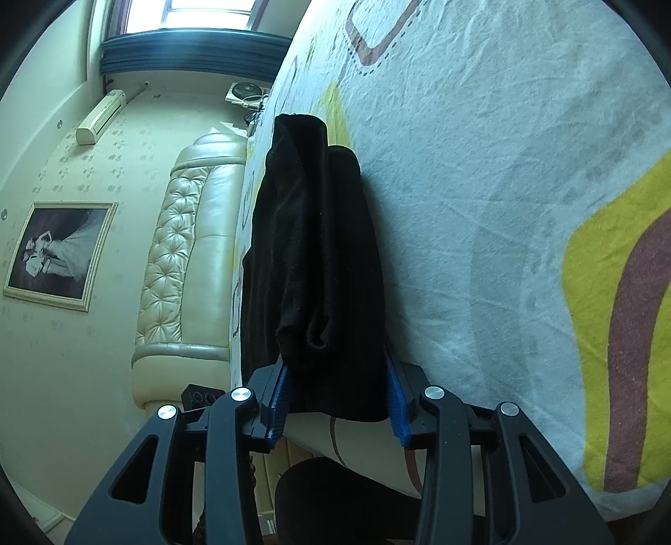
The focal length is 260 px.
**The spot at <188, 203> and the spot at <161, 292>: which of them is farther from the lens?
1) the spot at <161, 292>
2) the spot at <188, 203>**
2)

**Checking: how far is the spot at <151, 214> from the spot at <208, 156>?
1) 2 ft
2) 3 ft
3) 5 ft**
1)

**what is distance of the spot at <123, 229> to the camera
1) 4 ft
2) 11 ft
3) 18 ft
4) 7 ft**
1)

